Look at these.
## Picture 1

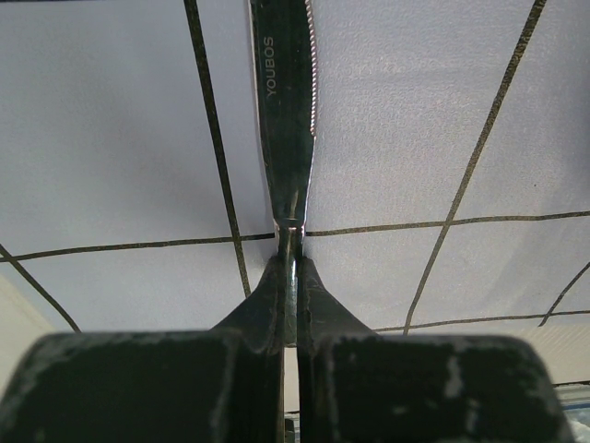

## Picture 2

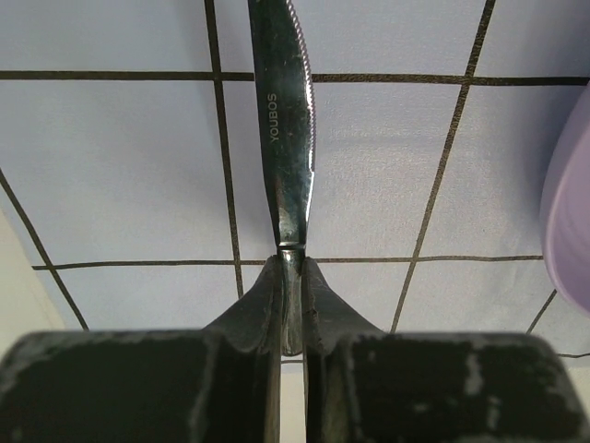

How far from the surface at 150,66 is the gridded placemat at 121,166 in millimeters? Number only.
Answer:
40
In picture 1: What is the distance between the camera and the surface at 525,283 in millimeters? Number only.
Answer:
180
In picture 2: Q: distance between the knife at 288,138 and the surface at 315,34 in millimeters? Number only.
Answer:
33
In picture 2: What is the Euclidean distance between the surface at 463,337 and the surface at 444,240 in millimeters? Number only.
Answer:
138
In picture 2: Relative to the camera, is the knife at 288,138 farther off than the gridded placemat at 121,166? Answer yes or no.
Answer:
no
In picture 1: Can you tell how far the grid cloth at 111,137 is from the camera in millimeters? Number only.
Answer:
102
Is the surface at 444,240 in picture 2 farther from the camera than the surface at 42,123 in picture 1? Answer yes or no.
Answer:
yes
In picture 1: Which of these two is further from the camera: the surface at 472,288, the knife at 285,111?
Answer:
surface at 472,288
